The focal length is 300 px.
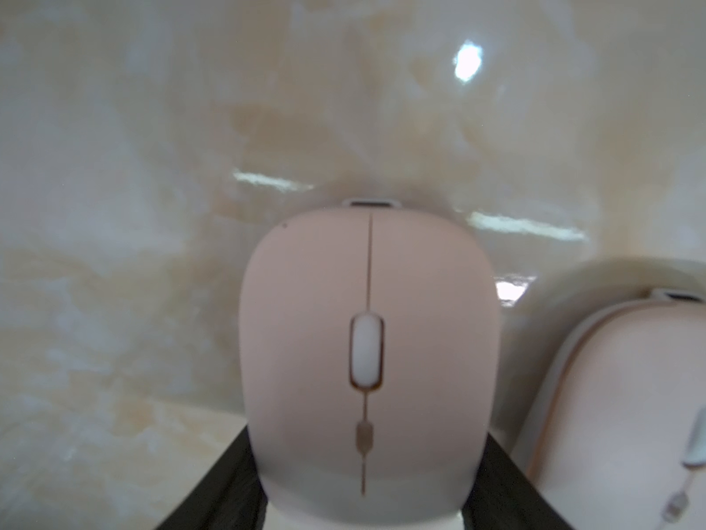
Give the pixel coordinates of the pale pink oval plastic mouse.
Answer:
[368,358]

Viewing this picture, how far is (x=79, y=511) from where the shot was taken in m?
0.137

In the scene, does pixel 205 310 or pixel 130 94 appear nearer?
pixel 130 94

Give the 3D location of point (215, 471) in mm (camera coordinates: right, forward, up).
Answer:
(-29, 65, -41)

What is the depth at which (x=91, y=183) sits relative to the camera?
0.232 feet

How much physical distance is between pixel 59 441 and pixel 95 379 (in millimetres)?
40

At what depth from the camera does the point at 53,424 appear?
4.36 inches

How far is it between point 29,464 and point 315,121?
167 millimetres

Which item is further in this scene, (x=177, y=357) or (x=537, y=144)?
(x=177, y=357)

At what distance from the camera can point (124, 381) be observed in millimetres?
99

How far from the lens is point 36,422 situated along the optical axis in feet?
0.365

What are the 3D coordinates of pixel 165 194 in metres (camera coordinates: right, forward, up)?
(-0.043, 0.070, 0.015)

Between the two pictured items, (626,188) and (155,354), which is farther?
(155,354)

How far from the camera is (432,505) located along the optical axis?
2.80 inches

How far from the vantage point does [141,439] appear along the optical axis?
0.111m

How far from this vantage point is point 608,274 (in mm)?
70
